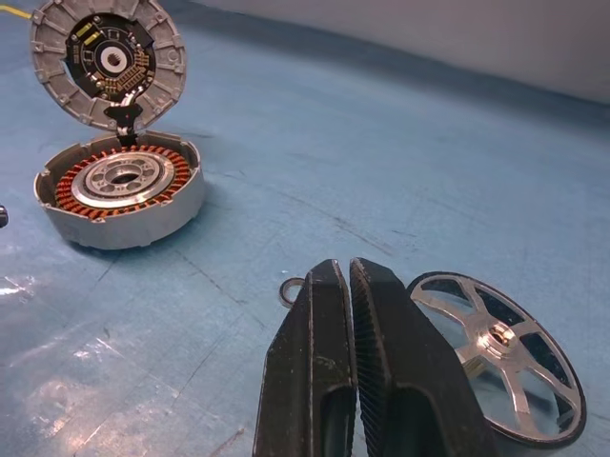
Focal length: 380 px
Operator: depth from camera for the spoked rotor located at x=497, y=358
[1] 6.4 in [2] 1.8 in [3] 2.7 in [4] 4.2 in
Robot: [1] 6.4 in
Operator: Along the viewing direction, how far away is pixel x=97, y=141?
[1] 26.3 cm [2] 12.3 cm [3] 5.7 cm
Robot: [1] 26.3 cm
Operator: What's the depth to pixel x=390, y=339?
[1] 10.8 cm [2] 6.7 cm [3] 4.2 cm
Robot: [2] 6.7 cm
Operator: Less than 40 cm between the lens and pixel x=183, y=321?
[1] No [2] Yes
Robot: [2] Yes
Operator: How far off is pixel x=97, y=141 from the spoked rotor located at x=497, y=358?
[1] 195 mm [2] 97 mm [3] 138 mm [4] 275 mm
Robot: [4] 275 mm
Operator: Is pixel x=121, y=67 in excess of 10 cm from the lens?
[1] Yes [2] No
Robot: [1] Yes
